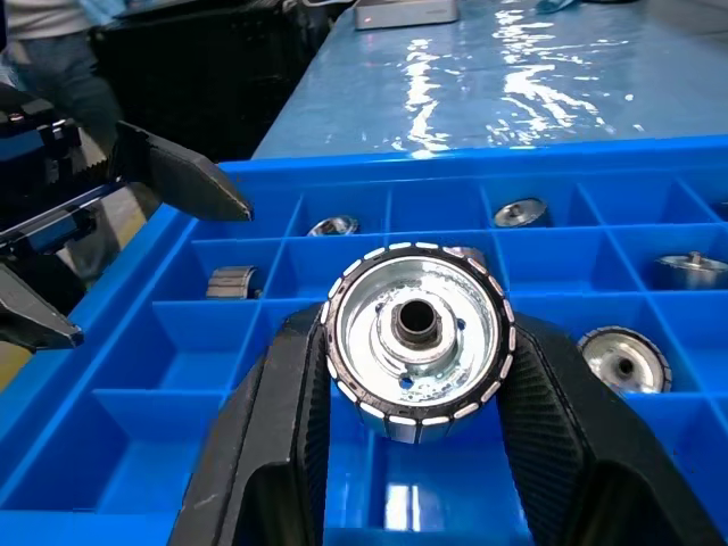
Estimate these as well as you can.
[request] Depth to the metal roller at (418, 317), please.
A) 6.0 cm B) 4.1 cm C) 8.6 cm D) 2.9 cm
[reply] C
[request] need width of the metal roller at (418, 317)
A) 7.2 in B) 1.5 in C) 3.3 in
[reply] B
